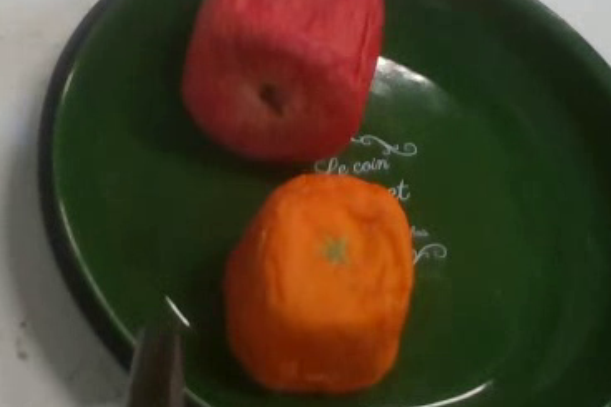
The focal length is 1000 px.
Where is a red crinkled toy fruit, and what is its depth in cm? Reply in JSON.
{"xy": [288, 29], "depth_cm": 32.2}
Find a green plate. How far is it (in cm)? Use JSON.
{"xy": [520, 158], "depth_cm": 38.7}
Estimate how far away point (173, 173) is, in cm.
35.7
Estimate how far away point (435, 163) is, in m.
0.381
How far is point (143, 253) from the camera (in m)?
0.336
